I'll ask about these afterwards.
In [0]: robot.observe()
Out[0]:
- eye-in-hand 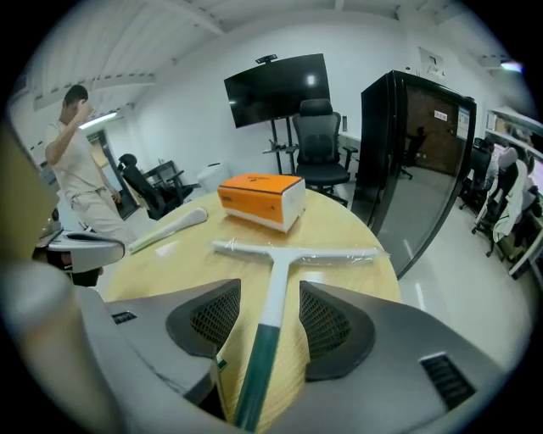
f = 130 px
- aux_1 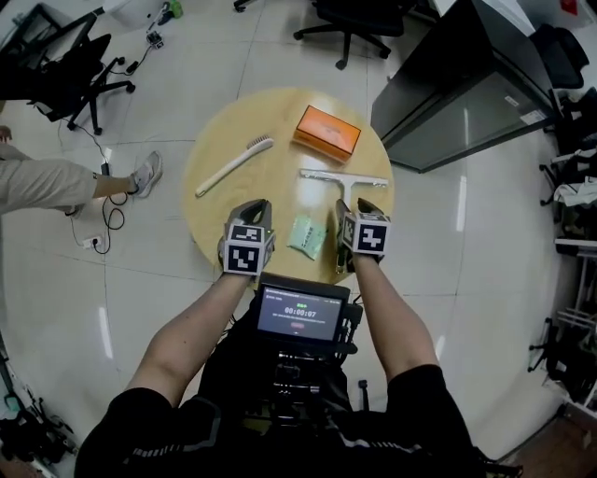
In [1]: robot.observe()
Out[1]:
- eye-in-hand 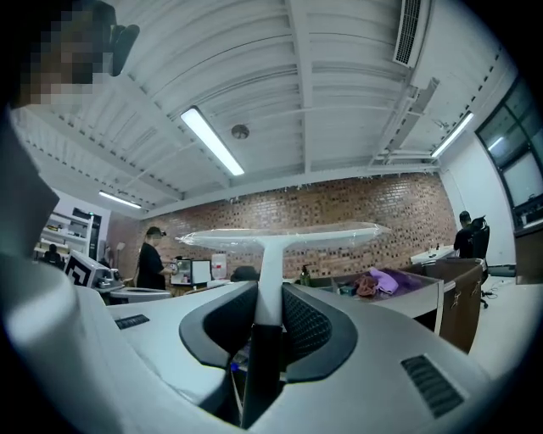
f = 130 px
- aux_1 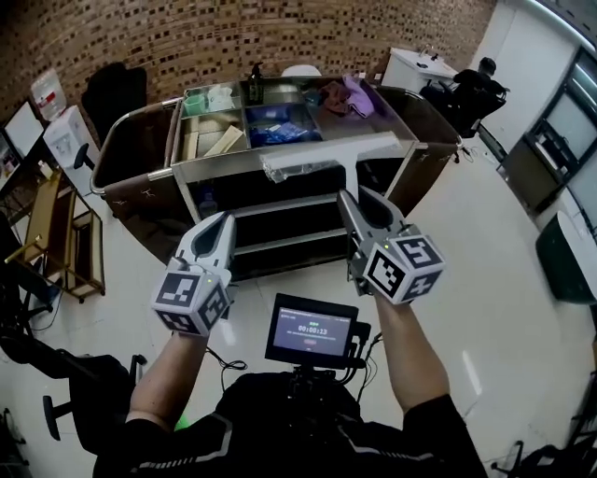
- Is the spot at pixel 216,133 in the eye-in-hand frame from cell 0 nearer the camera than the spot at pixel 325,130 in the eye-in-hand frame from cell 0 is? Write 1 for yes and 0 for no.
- 0
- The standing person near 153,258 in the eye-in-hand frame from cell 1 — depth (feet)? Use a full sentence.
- From the lens, the standing person near 153,258 in the eye-in-hand frame from cell 1 is about 6.1 feet away.
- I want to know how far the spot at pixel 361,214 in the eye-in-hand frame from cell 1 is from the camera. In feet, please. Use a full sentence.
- The camera sees the spot at pixel 361,214 in the eye-in-hand frame from cell 1 at a depth of 8.6 feet.
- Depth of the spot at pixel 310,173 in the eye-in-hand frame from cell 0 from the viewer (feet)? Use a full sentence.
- As far as I can tell, the spot at pixel 310,173 in the eye-in-hand frame from cell 0 is 5.3 feet from the camera.
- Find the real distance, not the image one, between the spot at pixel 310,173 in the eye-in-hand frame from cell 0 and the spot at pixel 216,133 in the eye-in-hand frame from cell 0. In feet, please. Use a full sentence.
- Measured in 3D, the distance from the spot at pixel 310,173 in the eye-in-hand frame from cell 0 to the spot at pixel 216,133 in the eye-in-hand frame from cell 0 is 9.8 feet.
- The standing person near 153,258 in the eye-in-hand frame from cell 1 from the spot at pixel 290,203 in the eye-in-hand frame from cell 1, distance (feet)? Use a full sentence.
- Between the standing person near 153,258 in the eye-in-hand frame from cell 1 and the spot at pixel 290,203 in the eye-in-hand frame from cell 1, the distance is 10.2 feet.
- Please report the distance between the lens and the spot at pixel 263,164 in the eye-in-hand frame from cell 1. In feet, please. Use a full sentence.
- Relative to the camera, the spot at pixel 263,164 in the eye-in-hand frame from cell 1 sits at a depth of 10.4 feet.
